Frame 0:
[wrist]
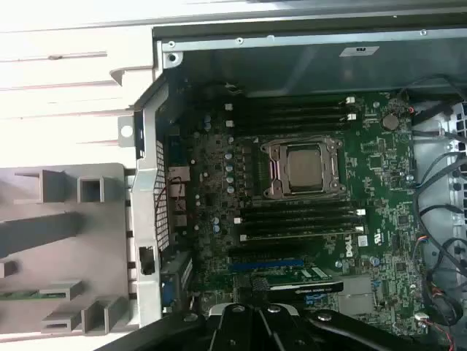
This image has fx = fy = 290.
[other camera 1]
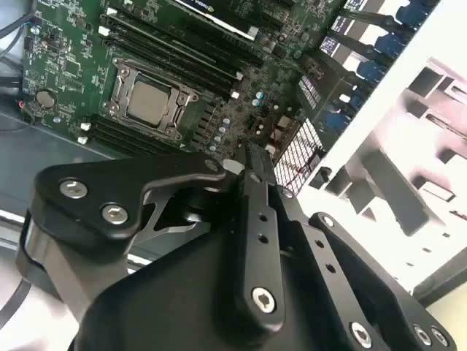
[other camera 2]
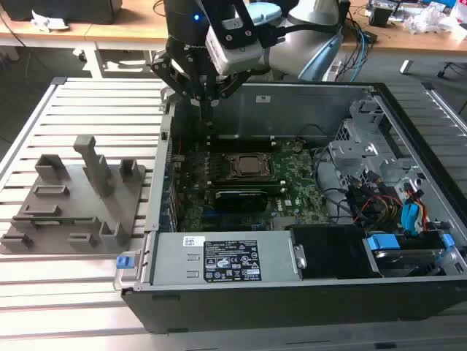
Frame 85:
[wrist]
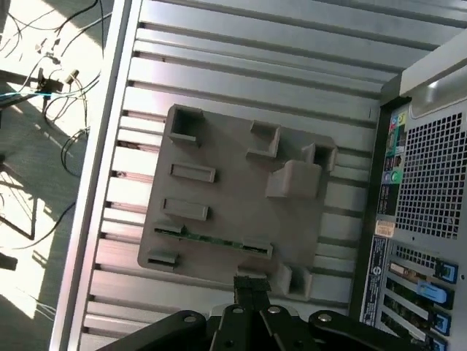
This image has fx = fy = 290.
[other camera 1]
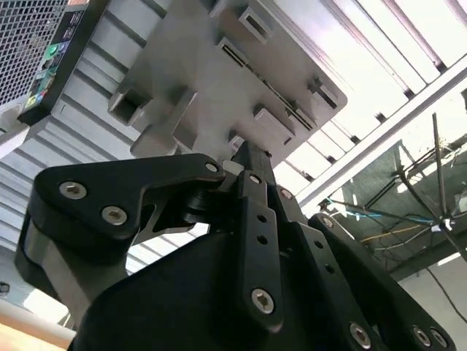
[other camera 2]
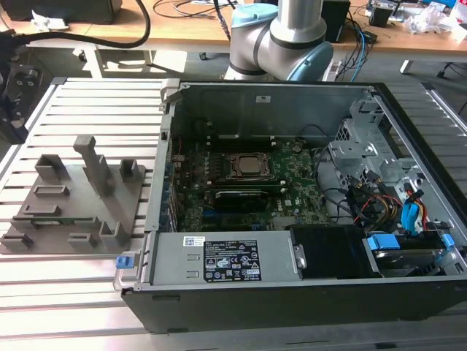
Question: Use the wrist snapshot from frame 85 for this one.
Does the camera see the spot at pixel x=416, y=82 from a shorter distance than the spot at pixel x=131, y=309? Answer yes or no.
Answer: yes

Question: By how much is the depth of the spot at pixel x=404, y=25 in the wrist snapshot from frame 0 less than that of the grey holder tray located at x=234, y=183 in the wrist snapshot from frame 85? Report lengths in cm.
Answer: 14.8 cm

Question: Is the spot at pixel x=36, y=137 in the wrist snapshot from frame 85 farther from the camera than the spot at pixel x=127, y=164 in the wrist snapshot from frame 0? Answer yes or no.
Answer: yes

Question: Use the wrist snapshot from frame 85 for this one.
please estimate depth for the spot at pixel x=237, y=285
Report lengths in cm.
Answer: 15.4 cm

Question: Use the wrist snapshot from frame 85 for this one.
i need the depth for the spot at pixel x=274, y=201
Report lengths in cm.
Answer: 36.5 cm

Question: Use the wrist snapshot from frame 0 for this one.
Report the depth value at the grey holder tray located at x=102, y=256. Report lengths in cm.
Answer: 36.3 cm

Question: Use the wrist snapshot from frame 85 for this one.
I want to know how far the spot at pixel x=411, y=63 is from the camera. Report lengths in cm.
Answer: 38.2 cm

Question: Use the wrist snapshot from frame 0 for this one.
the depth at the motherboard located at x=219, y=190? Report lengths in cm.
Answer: 35.6 cm

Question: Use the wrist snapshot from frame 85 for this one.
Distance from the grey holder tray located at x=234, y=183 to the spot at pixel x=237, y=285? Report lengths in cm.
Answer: 21.6 cm

